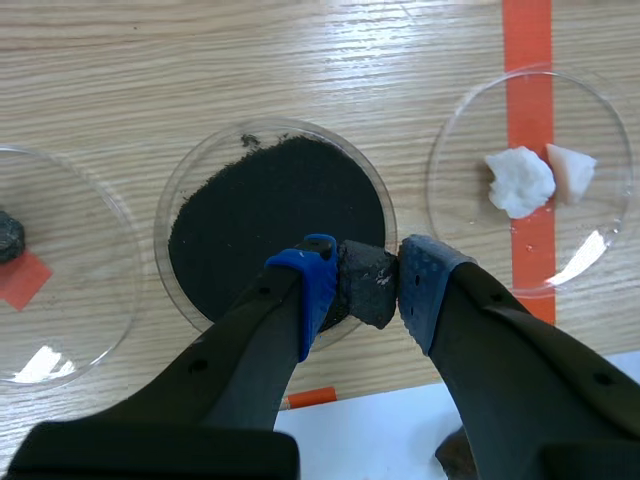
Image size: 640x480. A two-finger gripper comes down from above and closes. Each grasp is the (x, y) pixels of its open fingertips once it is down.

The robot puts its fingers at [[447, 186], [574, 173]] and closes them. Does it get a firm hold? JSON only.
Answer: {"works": false, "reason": "blocked"}

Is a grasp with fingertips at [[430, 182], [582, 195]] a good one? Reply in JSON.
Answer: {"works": false, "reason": "blocked"}

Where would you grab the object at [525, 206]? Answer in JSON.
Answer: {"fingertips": [[508, 242], [513, 121]]}

